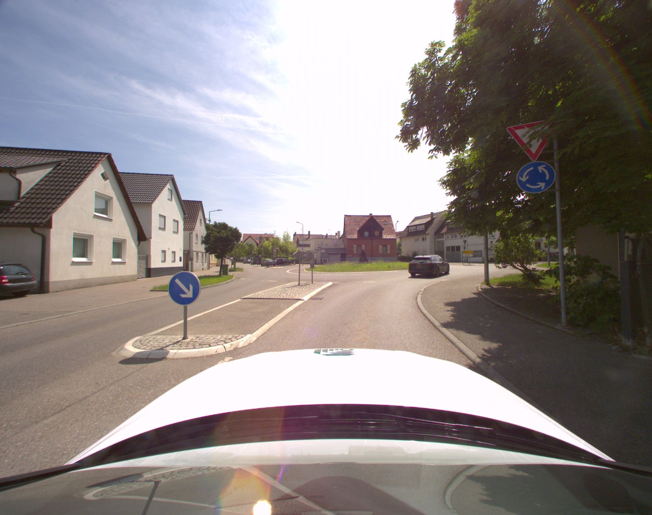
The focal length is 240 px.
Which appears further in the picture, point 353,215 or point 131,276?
point 353,215

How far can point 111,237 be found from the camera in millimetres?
14641

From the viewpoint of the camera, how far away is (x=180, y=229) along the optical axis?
24.5 m

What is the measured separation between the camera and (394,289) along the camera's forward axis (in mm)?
10411

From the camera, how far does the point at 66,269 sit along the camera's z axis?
11.8 meters

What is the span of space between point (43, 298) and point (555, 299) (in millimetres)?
16361

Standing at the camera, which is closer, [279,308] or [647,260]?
[647,260]

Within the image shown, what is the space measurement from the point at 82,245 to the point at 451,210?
18.2 m

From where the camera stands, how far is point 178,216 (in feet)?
79.0

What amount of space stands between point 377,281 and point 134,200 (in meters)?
19.5

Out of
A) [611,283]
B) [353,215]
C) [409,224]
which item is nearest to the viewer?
[611,283]

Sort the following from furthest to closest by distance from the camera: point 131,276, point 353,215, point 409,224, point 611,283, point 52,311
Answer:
point 409,224, point 353,215, point 131,276, point 52,311, point 611,283

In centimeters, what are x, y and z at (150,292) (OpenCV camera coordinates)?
(-810, 161, 1100)

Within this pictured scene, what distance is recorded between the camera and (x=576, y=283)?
15.4 ft

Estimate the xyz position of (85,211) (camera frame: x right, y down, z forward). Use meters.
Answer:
(-12.90, -2.33, 12.83)

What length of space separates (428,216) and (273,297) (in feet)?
185

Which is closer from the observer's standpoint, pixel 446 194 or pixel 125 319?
pixel 125 319

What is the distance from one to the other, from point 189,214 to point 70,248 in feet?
61.1

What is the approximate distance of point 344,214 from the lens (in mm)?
49834

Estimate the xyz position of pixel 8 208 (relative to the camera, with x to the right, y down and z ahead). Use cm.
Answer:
(-1432, -208, 1083)

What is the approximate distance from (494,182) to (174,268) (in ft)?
84.1

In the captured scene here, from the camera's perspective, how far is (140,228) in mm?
17155

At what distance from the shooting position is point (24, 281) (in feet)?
31.8
